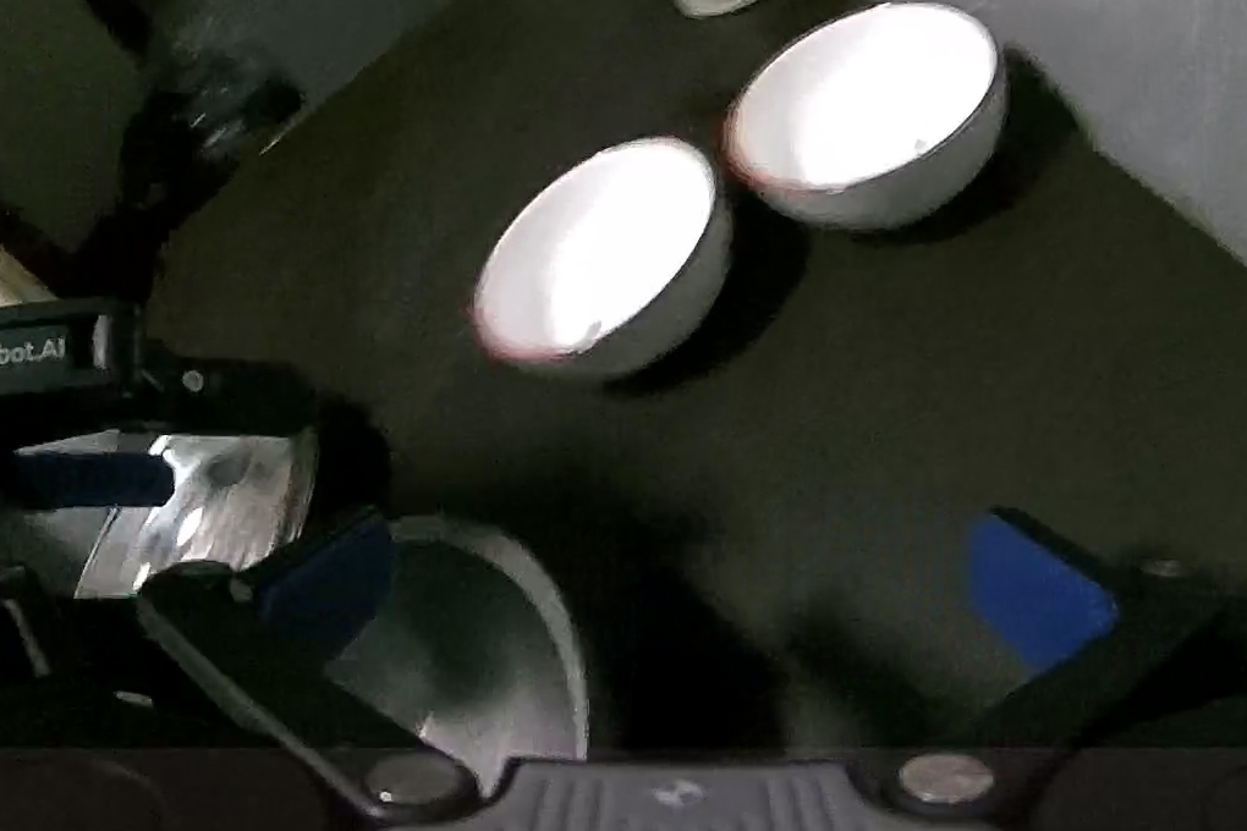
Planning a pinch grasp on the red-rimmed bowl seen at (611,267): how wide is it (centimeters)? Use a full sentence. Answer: For the red-rimmed bowl seen at (611,267), the width is 8.5 cm.
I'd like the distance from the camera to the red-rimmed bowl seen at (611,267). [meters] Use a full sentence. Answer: Relative to the camera, the red-rimmed bowl seen at (611,267) sits at a depth of 0.295 m.
